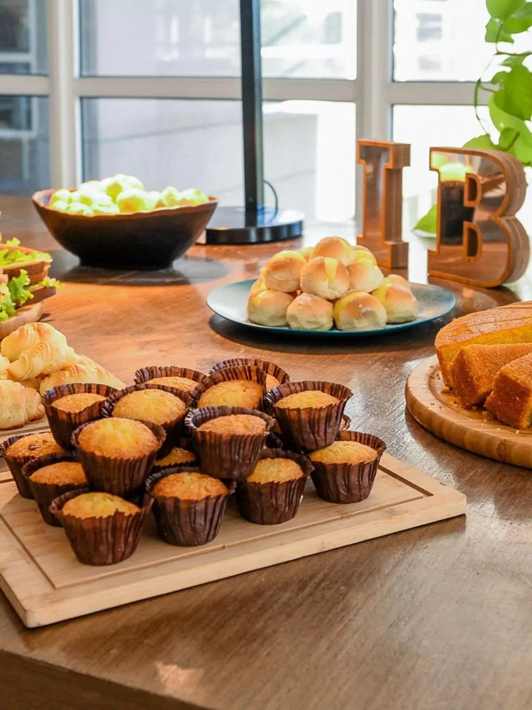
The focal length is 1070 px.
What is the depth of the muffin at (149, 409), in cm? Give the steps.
Opposite edges: (113, 394), (178, 444)
Physical span: about 6.6 cm
Apparent span = sqrt((178 - 113)^2 + (444 - 394)^2) = 82 px
Distance = focal length * physical span / apparent span = 1070 * 6.6 / 82 = 86.1 cm
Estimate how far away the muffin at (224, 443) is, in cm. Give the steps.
Opposite edges: (184, 423), (273, 423)
Physical span: about 6.7 cm
Apparent span = 273 - 184 = 89 px
Distance = focal length * physical span / apparent span = 1070 * 6.7 / 89 = 80.6 cm
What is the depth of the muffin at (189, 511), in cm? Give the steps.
Opposite edges: (147, 490), (232, 490)
Physical span: about 6.2 cm
Apparent span = 232 - 147 = 85 px
Distance = focal length * physical span / apparent span = 1070 * 6.2 / 85 = 78.0 cm
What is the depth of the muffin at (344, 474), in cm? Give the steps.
Opposite edges: (309, 454), (382, 454)
Physical span: about 5.9 cm
Apparent span = 382 - 309 = 73 px
Distance = focal length * physical span / apparent span = 1070 * 5.9 / 73 = 86.5 cm
